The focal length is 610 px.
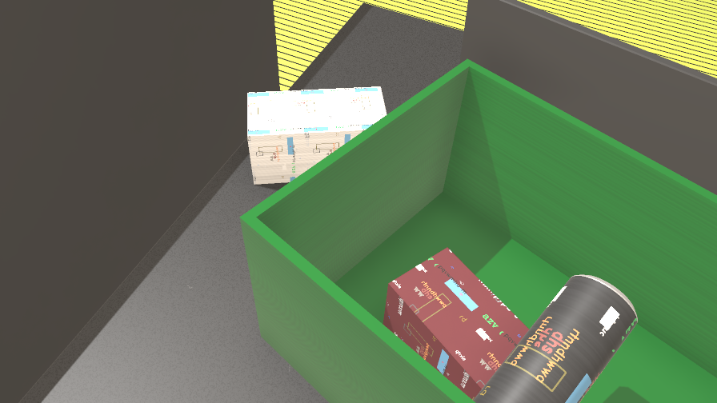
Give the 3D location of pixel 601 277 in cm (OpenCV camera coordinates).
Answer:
(22.5, 7.0, 56.4)

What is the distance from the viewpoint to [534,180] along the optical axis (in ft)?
1.825

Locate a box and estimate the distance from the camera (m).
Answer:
[452, 321], 0.470 m

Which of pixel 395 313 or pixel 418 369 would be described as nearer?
pixel 418 369

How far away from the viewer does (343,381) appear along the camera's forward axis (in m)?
0.451

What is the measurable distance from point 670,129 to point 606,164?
6.2cm

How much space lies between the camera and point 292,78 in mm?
2101

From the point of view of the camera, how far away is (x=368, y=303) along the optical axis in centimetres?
56.9

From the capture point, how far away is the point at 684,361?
1.777 feet

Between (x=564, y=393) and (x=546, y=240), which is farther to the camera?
(x=546, y=240)

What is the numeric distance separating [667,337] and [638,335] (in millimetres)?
24

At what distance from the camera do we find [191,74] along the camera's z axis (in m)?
0.857

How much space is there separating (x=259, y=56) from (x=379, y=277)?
568 millimetres

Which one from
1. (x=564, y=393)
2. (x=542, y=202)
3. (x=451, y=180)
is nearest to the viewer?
(x=564, y=393)

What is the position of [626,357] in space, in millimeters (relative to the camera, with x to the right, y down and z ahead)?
(239, 139, 542)

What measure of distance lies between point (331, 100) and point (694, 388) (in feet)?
1.429

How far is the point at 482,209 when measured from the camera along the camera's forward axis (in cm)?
63.2

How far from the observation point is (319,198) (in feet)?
1.539
